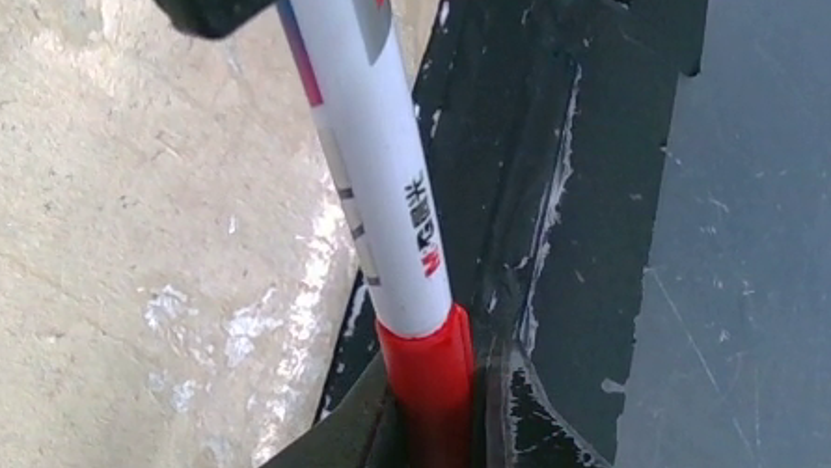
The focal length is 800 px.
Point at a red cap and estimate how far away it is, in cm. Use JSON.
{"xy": [431, 364], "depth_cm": 10.3}
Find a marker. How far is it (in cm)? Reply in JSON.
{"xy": [338, 19], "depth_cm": 6.7}
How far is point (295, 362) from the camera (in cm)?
24.4
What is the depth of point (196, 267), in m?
0.23
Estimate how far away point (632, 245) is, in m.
0.32
